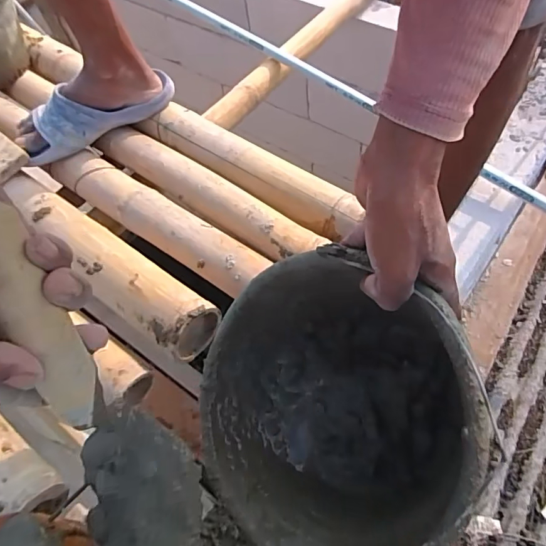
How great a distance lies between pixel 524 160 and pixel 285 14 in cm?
76.9

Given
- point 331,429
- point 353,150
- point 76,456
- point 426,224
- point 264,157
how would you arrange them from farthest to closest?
point 353,150 > point 76,456 > point 264,157 > point 331,429 > point 426,224

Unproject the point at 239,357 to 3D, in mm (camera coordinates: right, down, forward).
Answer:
(-32, 84, 451)

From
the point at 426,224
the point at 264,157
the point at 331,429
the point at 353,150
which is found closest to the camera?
the point at 426,224

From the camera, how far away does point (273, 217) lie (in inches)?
24.23

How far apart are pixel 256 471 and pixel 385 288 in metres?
0.230

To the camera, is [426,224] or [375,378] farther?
[375,378]

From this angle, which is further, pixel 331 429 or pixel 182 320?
pixel 182 320

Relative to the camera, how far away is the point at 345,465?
1.419ft

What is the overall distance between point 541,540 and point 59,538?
119.1cm

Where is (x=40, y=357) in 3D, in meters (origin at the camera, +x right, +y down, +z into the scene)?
(-0.122, 0.044, 0.245)

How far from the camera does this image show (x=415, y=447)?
1.392ft

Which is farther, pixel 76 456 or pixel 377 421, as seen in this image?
pixel 76 456

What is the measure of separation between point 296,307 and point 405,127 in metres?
0.231

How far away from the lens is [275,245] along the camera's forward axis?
1.971 feet

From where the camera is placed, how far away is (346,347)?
47.5 cm

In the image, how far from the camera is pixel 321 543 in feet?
1.195

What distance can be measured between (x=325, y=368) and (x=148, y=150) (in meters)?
0.454

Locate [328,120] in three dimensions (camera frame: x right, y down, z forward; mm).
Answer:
(181, -494, 1391)

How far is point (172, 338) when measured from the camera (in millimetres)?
528

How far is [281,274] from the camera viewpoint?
407mm

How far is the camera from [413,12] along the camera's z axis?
0.249m

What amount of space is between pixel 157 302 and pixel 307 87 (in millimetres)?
995
